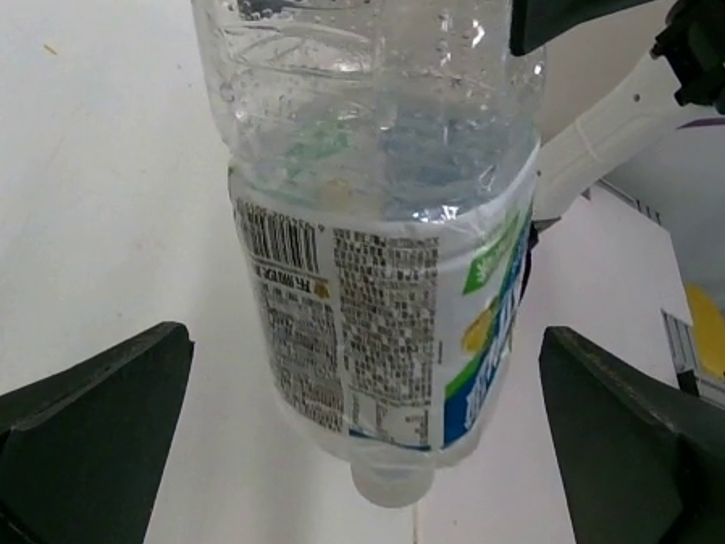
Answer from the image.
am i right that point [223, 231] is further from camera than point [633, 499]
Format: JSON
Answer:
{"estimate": true}
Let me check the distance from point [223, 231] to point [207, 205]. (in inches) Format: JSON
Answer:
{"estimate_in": 1.1}
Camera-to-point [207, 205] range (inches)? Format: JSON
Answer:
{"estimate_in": 23.4}
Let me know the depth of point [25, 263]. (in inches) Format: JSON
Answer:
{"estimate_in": 18.8}
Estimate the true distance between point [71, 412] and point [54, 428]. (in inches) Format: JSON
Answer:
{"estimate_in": 0.2}
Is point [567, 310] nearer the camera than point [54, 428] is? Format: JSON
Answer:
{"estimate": false}
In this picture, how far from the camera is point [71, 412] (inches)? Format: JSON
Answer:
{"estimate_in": 3.9}
